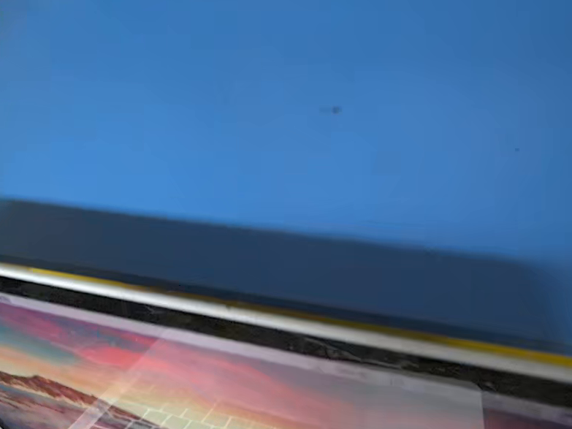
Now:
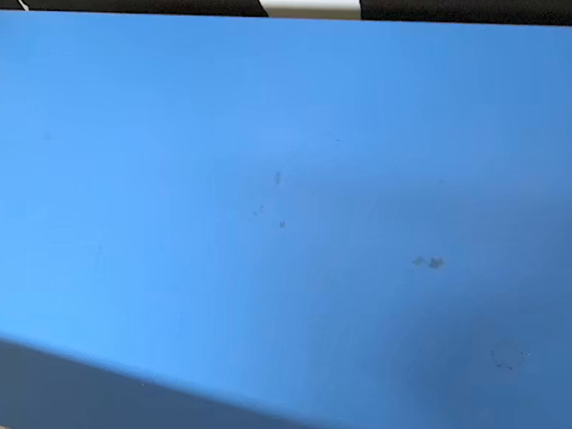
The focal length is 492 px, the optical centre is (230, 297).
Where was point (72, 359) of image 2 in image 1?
[69, 207]
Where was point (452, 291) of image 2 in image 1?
[350, 128]
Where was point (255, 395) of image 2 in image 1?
[202, 213]
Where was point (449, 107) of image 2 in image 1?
[356, 6]
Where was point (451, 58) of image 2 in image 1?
out of view
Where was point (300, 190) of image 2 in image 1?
[242, 75]
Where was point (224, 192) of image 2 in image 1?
[186, 84]
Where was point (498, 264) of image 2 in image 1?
[385, 106]
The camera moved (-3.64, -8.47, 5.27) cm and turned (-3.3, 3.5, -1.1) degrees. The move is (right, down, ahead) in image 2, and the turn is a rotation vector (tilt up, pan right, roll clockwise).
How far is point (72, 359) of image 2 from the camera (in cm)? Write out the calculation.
Same point in image 1: (69, 207)
Lens distortion: small, but non-square pixels can throw off triangulation
Depth by eye ≈ 20.0 cm
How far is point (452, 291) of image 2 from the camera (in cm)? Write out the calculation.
Same point in image 1: (350, 128)
Lens distortion: small, but non-square pixels can throw off triangulation
Depth by eye ≈ 17.7 cm
